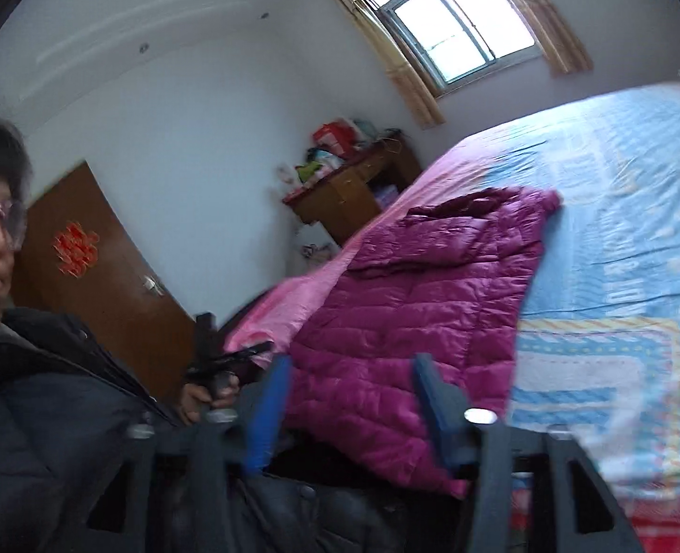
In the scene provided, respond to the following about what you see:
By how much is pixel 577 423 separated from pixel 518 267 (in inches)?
8.84

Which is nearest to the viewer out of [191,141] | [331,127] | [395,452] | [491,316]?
[395,452]

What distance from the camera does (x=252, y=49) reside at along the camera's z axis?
84.14 inches

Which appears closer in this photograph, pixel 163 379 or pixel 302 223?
pixel 163 379

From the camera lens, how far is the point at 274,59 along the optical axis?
227.4 cm

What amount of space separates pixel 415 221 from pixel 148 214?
183.5 centimetres

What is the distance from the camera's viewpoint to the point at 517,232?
0.373m

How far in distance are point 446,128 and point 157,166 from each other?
7.414 feet

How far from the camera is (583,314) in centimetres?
21.7

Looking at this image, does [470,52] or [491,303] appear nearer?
[491,303]

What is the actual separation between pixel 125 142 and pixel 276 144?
128.2 centimetres

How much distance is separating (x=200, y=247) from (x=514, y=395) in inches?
81.01

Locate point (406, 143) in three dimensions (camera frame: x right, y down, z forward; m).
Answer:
(0.596, -1.207, 2.407)

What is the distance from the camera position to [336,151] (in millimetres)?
2406

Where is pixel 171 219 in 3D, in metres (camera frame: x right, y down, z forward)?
(-1.175, -0.399, 1.770)

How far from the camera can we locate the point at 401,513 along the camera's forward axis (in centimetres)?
19.6

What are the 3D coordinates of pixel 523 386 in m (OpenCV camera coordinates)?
(0.170, 0.102, 0.219)

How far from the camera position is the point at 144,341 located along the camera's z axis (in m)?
1.433

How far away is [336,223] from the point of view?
2.095 metres

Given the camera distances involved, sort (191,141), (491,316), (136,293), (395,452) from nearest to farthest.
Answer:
(395,452)
(491,316)
(136,293)
(191,141)

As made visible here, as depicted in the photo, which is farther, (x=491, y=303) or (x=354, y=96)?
(x=354, y=96)

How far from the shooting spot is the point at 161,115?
1696mm

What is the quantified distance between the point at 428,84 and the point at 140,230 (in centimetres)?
241.0
